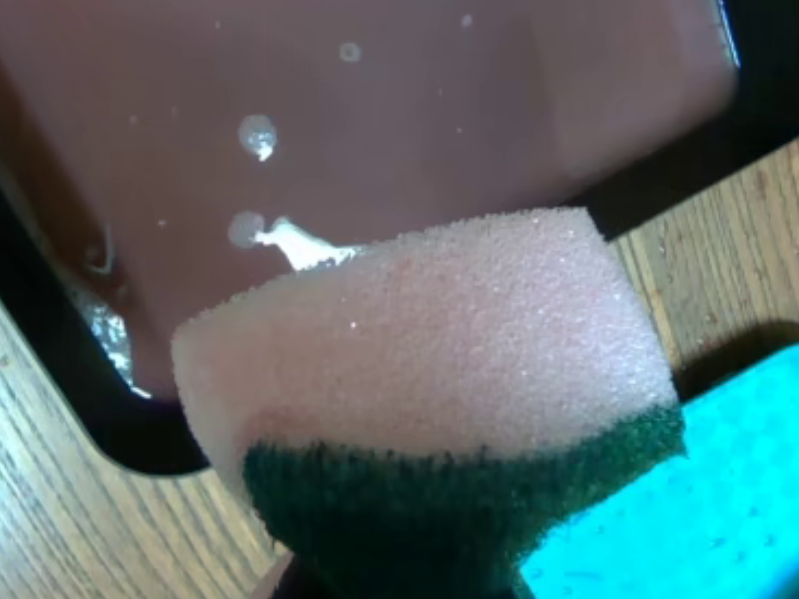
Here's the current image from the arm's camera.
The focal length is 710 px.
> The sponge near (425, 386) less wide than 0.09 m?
yes
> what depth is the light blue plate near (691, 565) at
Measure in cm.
31.7 cm
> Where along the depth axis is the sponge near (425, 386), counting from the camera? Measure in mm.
71 mm
